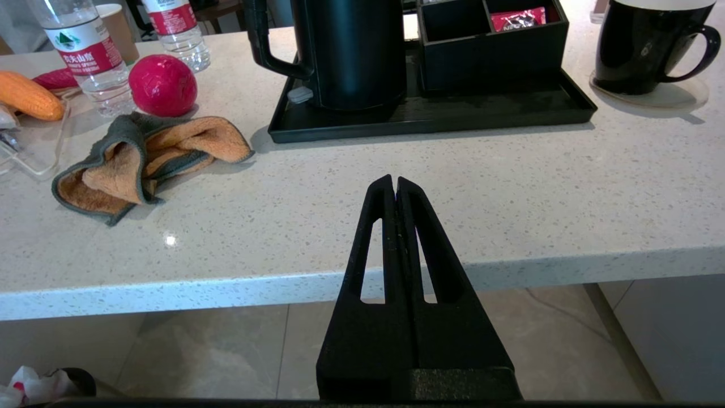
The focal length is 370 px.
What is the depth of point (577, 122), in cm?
40.5
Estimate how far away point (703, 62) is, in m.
0.366
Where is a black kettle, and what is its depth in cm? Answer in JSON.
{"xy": [348, 67], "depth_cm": 42.2}
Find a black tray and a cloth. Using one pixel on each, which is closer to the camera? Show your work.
Black tray: pixel (542, 100), depth ≈ 44.0 cm
Cloth: pixel (154, 148), depth ≈ 39.9 cm
Comparison: 39.9 < 44.0
Closer: cloth
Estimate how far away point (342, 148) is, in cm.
41.5
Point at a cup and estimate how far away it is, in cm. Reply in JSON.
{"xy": [650, 27], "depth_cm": 37.3}
